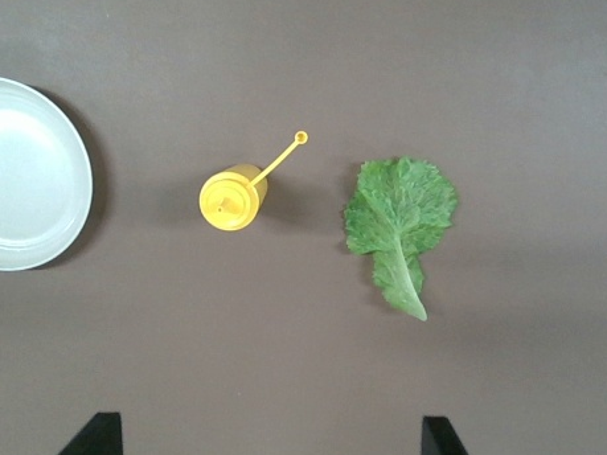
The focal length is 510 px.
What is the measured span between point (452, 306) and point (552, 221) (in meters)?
0.14

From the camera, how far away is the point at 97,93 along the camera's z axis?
0.53 meters

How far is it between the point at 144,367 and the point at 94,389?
2.66 inches

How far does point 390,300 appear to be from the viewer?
541 millimetres

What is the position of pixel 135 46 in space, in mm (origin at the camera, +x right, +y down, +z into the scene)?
(-171, -183, 525)

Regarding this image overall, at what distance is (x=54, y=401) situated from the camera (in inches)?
23.51

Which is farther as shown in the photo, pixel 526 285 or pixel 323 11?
pixel 526 285

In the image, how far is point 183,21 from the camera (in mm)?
521

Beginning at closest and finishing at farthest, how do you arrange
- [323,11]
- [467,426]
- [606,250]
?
[323,11] → [606,250] → [467,426]

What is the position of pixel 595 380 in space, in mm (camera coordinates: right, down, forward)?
(344, 180, 588)

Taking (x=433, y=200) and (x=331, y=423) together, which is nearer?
(x=433, y=200)

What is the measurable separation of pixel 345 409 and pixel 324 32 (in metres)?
0.42

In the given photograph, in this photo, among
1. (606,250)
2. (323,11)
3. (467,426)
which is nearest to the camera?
(323,11)

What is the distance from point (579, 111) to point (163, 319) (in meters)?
0.50

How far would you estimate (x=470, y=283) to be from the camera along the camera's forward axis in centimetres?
56.9

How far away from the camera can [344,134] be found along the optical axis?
0.54 m

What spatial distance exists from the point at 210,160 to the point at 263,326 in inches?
7.59

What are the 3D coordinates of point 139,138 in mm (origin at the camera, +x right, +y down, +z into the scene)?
(-172, -94, 542)

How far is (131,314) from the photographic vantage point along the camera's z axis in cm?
57.7

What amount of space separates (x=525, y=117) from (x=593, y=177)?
0.10 meters

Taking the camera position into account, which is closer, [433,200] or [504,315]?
[433,200]

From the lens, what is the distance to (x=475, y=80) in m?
0.53

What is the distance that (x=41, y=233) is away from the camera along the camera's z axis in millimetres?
554
